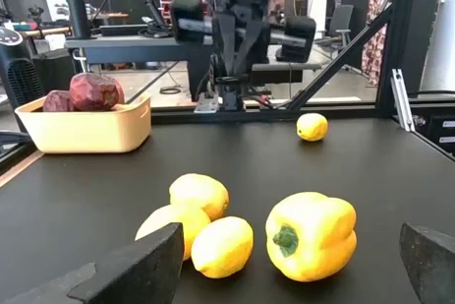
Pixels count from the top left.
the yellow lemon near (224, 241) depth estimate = 11.4in
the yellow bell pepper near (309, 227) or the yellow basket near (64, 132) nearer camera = The yellow bell pepper
